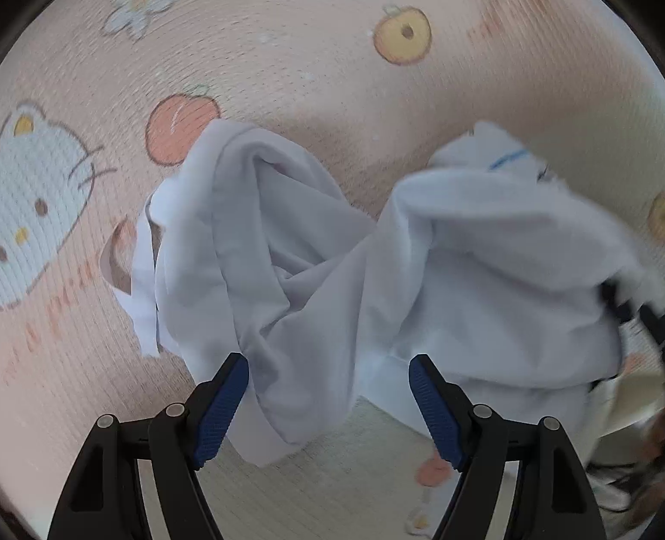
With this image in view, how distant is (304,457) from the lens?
0.14 m

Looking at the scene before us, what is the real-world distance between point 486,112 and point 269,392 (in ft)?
1.00

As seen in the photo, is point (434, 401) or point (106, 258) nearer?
point (434, 401)

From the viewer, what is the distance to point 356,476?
136mm

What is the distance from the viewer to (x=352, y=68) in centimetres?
17.0

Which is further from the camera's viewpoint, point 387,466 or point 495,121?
point 495,121

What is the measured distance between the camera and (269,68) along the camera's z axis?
15.2 cm

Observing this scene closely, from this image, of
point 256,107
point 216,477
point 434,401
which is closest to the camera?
point 434,401

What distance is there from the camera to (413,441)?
0.495 feet

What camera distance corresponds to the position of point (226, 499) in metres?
0.12

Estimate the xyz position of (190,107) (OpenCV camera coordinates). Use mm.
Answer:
(-101, -119, 145)

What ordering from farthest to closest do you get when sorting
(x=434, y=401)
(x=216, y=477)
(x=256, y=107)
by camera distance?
(x=256, y=107) > (x=216, y=477) > (x=434, y=401)

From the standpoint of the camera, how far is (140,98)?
0.392 feet

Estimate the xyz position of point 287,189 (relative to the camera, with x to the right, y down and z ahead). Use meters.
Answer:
(-0.026, -0.047, 0.146)

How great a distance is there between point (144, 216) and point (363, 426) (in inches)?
7.77

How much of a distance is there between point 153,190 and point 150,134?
44 millimetres

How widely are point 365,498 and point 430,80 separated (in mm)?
346

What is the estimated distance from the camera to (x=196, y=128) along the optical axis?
15.5 centimetres

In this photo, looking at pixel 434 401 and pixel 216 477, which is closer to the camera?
pixel 434 401

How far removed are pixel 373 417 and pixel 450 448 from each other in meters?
0.10

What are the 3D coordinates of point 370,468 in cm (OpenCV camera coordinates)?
(2.6, 13.3, 13.9)

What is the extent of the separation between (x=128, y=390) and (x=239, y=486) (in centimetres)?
9.5

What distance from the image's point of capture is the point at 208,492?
0.11 meters
